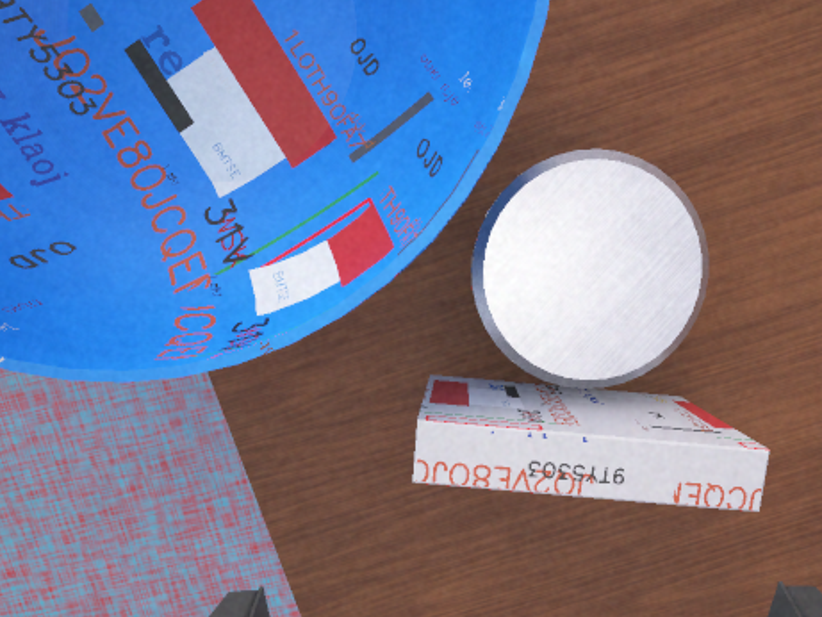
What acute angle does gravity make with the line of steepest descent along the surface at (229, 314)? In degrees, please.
29

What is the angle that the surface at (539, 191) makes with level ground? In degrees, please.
0

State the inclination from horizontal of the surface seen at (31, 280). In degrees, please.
61

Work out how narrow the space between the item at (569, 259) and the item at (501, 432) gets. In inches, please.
0.2

